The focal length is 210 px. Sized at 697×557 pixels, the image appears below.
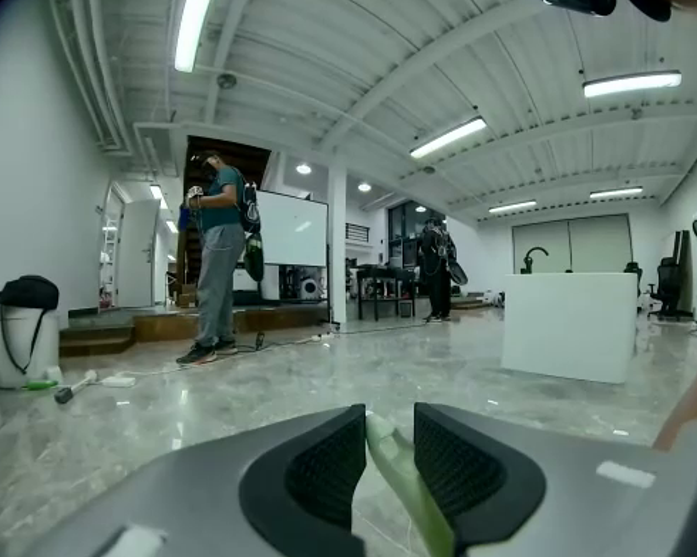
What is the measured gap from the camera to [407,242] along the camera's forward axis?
5.82m

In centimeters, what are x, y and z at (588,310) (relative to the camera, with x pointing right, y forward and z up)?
(113.7, 63.2, -12.1)

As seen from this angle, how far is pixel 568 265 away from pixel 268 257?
6.75 meters

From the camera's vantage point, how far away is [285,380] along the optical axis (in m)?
1.08

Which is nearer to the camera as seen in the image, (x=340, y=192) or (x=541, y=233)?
(x=340, y=192)

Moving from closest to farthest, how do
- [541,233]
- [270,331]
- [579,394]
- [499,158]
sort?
[579,394]
[270,331]
[499,158]
[541,233]

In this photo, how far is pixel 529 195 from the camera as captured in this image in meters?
3.79

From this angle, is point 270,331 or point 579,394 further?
point 270,331

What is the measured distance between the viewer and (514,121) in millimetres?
2103

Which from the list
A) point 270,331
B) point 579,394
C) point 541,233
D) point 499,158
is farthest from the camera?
point 541,233

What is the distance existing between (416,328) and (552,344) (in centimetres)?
177.2

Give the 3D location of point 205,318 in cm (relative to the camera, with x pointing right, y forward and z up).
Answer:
(-115.5, 159.2, -29.5)

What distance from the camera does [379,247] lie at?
601.2 cm

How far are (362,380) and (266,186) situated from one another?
3.72 metres

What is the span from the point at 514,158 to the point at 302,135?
3571 mm

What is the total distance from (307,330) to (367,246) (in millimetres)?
4001

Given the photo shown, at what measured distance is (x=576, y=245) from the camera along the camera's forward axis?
3663mm

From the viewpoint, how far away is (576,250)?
3665mm

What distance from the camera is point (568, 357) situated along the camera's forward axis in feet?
2.24

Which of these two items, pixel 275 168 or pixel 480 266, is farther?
pixel 480 266

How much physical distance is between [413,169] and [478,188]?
5.530 feet

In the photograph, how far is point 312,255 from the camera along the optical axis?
110.58 inches

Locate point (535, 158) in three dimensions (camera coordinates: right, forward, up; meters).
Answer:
(3.168, 2.696, 2.288)
